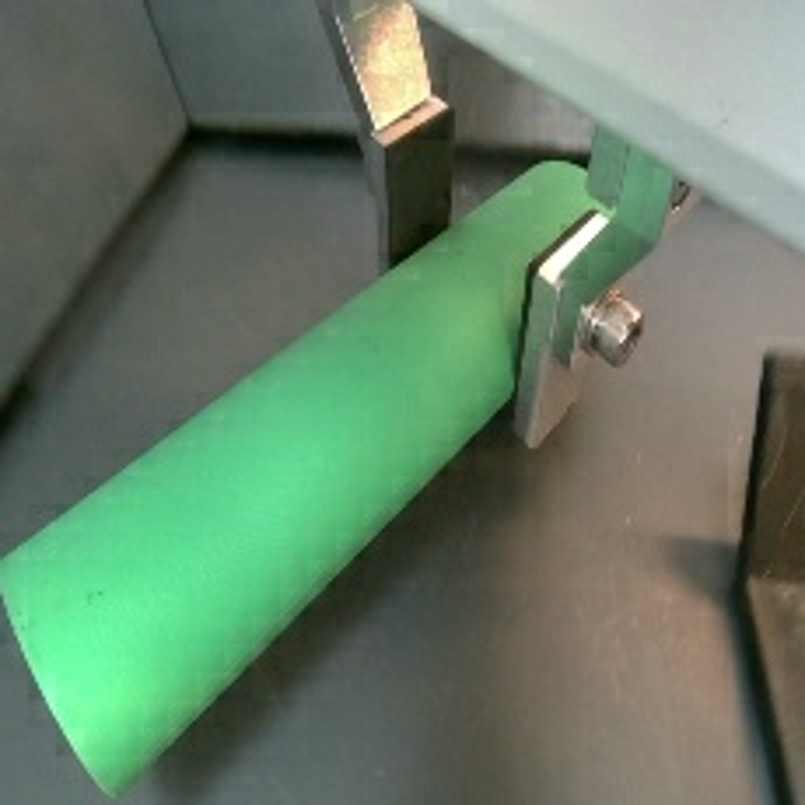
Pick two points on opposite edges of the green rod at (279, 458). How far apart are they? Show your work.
Real size ≈ 16.4 cm
Edge pixels: (46, 692), (573, 165)
Size in pixels = sqrt((573 - 46)^2 + (692 - 165)^2) = 745 px
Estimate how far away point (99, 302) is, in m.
0.19
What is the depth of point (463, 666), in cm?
12.7
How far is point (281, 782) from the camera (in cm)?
11.4
